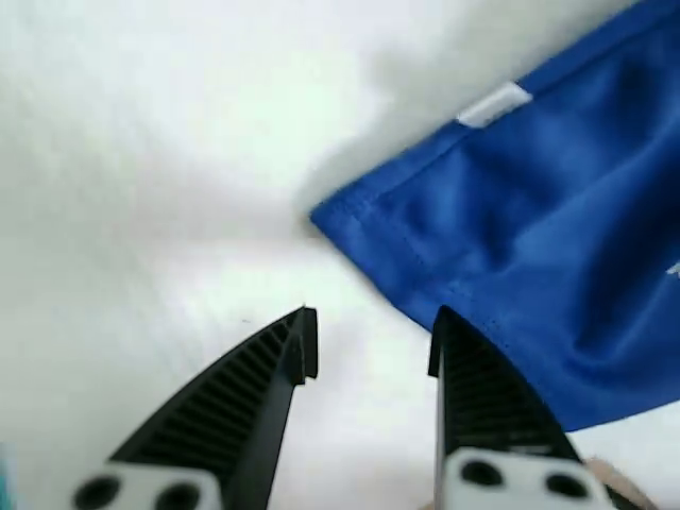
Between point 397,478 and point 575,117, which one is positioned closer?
point 575,117

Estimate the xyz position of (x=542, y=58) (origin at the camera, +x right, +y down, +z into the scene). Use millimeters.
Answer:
(59, -53, 134)

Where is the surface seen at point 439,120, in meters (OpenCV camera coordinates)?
(0.032, -0.037, 0.141)

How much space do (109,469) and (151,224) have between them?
0.091 metres

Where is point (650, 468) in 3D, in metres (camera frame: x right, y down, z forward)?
(0.145, 0.099, 0.216)

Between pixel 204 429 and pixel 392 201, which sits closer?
pixel 204 429

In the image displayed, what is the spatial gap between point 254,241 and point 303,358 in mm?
50

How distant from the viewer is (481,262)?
0.160 m

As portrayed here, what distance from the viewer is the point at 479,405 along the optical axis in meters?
0.092

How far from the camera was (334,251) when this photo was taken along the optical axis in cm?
16.1

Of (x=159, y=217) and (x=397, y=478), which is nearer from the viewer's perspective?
(x=159, y=217)

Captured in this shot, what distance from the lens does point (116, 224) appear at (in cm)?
15.3

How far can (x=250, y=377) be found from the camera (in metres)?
0.102

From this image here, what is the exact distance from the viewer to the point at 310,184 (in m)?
0.149

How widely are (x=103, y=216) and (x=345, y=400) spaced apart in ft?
0.369

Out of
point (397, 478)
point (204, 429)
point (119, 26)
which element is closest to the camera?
point (204, 429)

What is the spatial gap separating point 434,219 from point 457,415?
0.253 feet

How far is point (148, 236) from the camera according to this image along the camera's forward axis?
6.12 inches

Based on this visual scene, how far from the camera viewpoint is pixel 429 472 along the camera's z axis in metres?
0.212

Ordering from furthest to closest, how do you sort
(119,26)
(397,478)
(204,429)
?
(397,478), (119,26), (204,429)

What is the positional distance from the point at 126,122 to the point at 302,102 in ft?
0.164

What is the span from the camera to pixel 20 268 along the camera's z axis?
0.519ft

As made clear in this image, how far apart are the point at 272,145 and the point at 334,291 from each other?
0.183 ft
